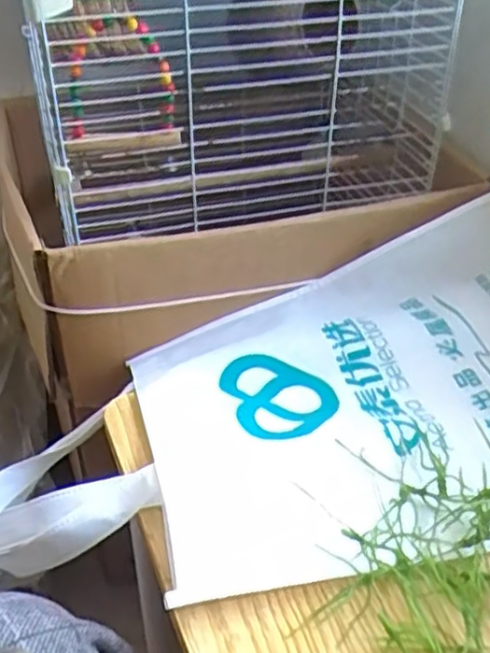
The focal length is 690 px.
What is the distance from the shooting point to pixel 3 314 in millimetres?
799

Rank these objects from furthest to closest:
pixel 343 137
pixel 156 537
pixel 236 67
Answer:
pixel 343 137 → pixel 236 67 → pixel 156 537

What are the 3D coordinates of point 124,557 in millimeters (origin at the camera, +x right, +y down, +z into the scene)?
(-135, 259, 775)

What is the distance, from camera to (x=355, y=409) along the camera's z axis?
0.486 metres

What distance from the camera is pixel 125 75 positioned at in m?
0.560

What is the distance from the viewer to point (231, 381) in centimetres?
50.9

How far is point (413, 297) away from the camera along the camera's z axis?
23.23 inches

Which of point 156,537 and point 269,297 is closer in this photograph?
point 156,537

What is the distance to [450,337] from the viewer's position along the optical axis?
0.538 m

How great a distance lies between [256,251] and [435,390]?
0.191 meters

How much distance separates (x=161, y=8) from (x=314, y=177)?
206 millimetres

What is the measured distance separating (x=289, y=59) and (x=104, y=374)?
1.048ft

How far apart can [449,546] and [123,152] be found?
408 mm

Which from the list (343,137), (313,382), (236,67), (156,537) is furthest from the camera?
(343,137)

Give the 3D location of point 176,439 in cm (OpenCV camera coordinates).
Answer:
(-4.4, 7.3, 44.8)

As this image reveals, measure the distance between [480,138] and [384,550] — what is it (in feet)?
1.556

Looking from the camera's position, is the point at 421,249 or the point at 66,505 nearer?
the point at 66,505

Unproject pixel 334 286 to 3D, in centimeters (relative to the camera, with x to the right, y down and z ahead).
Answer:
(8.0, -3.6, 61.6)

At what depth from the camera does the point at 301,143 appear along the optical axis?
0.634 m

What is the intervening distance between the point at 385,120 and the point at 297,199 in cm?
11.2

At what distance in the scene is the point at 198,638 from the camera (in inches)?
14.25

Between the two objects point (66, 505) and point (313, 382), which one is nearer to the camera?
point (66, 505)

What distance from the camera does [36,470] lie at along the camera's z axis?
0.519 meters
